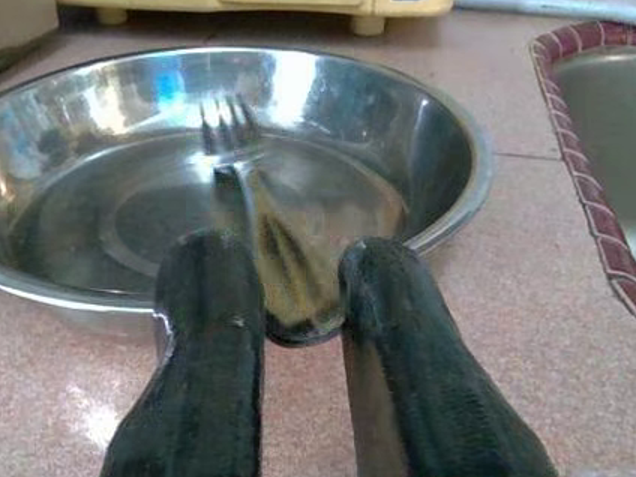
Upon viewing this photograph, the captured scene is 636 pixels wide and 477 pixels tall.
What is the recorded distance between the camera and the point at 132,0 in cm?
32.3

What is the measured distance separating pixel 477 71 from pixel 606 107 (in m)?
0.116

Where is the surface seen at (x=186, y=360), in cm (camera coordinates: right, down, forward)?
(-1.5, 1.4, 6.9)

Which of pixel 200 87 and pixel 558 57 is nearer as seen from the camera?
pixel 200 87

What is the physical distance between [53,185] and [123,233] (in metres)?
0.037

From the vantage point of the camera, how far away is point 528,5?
0.389 meters

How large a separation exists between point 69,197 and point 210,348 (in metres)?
0.163

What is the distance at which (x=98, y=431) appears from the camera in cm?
13.1

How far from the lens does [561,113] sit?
10.96 inches

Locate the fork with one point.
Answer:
[254, 194]

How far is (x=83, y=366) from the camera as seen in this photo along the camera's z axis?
0.475 ft

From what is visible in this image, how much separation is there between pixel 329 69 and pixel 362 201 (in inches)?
2.21

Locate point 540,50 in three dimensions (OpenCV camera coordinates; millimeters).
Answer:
(122, -103, 346)

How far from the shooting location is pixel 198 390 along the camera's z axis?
0.208 ft

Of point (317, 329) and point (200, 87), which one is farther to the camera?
point (200, 87)

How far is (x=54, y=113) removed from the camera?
0.220 metres

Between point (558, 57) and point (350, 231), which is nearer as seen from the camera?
point (350, 231)

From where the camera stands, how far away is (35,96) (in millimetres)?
208
